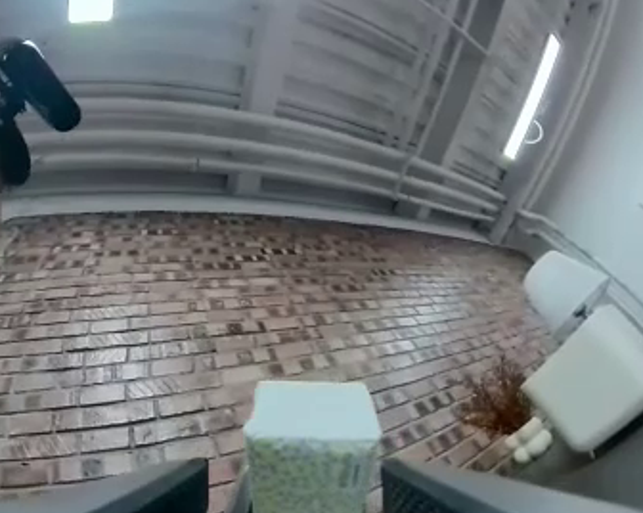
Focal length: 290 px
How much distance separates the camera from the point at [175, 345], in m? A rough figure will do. 0.7 m
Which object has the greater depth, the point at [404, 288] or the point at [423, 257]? the point at [423, 257]
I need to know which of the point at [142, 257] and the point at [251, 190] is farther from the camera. the point at [251, 190]
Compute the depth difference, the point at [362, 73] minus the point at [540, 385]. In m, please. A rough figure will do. 1.7 m
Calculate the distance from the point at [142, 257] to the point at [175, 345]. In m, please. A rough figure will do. 0.5 m
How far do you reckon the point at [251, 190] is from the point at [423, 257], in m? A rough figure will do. 1.1 m
